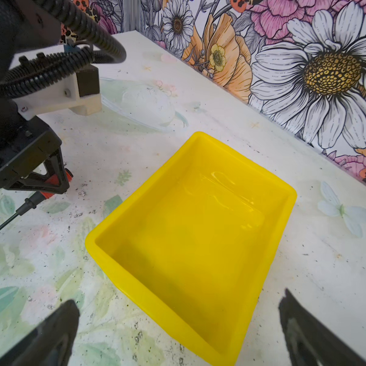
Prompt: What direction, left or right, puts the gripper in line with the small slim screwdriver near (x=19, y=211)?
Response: I'd say left.

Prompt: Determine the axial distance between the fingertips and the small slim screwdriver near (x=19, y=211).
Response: Approximately 157 mm.

